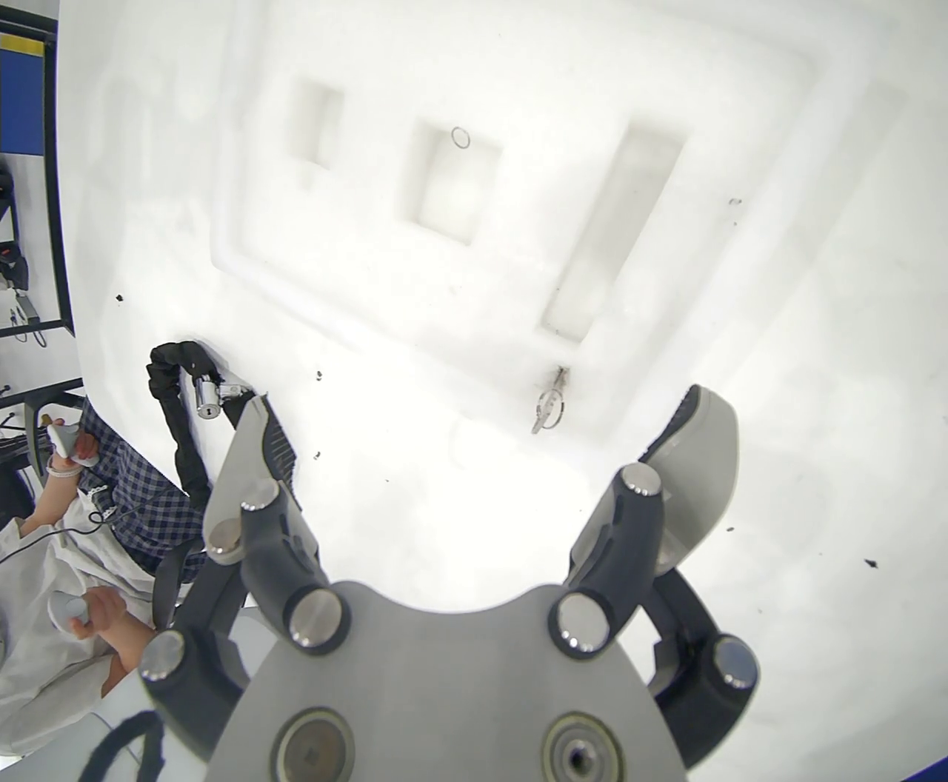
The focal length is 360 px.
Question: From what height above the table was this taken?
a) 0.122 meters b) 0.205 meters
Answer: b)

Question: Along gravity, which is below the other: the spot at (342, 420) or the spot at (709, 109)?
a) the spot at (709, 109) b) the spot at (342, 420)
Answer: b)

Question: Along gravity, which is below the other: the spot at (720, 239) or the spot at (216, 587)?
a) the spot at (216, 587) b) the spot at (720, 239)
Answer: b)

